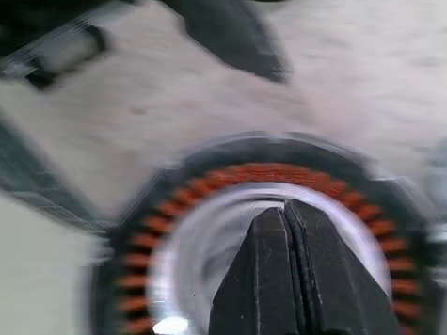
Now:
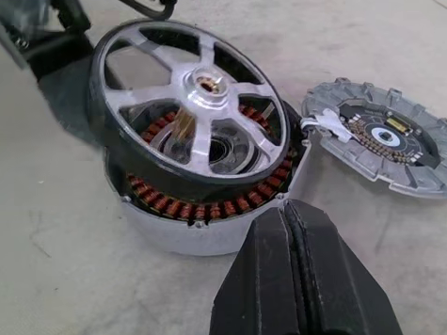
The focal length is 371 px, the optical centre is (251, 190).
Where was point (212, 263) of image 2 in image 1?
out of view
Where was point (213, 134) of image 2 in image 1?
hidden
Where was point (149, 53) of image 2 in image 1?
moved
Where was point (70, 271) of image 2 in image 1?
out of view
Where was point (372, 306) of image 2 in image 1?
on the gripper
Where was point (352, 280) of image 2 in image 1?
on the gripper
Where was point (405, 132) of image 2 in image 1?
out of view
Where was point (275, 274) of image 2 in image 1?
on the gripper
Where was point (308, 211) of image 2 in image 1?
on the gripper
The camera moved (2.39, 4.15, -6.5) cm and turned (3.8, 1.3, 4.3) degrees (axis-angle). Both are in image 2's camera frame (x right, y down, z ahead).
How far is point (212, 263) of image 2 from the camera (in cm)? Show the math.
Match in image 1: out of view, so can't triangulate
Depth by eye ≈ 14.9 cm
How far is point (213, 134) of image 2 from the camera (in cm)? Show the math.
Match in image 1: hidden, so can't triangulate
Depth by eye ≈ 14.8 cm
